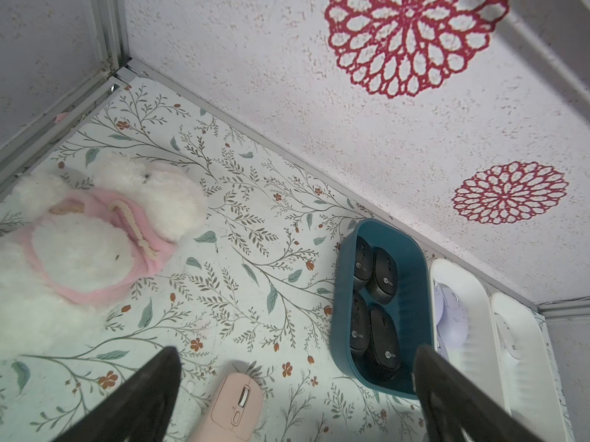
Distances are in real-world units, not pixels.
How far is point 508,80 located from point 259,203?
39.8 centimetres

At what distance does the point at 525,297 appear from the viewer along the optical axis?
705mm

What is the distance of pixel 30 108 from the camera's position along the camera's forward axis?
35.9 centimetres

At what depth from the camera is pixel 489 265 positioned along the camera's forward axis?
0.648 m

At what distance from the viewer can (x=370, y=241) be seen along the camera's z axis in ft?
1.553

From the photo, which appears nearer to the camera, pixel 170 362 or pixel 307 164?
pixel 170 362

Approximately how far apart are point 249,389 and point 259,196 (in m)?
0.267

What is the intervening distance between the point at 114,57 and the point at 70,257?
43.4cm

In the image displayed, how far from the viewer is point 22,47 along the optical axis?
0.319 metres

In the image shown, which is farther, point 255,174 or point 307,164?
point 307,164

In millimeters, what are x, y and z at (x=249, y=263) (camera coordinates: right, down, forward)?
(-69, 60, 381)

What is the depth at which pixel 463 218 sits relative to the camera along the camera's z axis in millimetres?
547

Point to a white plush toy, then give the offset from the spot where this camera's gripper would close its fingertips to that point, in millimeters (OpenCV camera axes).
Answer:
(78, 249), offset (-142, -33, 68)

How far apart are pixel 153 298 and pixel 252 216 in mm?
174

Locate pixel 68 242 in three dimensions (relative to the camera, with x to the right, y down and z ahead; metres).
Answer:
(-0.144, 0.013, 0.161)

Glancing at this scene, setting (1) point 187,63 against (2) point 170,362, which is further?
(1) point 187,63

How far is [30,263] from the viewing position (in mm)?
198

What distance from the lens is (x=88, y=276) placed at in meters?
0.169
